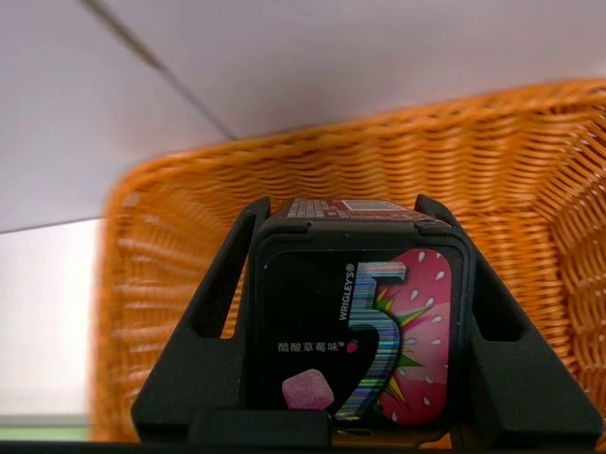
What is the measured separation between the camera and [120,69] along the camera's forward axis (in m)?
0.162

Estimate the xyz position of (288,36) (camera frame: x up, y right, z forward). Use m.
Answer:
(0.069, -0.005, 0.148)

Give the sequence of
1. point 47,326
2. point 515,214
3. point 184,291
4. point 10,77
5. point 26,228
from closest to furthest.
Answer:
point 10,77, point 515,214, point 184,291, point 47,326, point 26,228

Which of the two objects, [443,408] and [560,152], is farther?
[560,152]

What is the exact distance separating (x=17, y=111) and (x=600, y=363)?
0.316 meters

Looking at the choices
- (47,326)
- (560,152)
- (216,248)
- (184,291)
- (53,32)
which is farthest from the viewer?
(47,326)

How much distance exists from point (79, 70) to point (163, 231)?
0.125m

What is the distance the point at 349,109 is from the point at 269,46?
6.3 cm

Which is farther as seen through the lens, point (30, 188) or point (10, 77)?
point (30, 188)

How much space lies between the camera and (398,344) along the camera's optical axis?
0.083 meters

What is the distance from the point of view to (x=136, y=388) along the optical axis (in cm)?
23.3

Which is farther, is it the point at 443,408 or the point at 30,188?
the point at 30,188

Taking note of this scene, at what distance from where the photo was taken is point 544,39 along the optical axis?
0.156 meters

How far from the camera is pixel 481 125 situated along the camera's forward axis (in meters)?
0.202

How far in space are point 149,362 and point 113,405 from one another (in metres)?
0.031

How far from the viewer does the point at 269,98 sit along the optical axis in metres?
0.189

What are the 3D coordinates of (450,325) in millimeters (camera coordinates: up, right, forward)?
(-20, 30, 82)

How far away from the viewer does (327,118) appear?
214 millimetres

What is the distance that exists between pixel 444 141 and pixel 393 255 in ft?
0.500

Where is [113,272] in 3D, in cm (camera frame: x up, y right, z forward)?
(-2.7, -11.0, 23.8)

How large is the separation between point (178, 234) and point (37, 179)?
9.9 cm

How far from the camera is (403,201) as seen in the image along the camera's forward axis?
0.261 metres

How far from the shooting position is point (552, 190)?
0.236 m
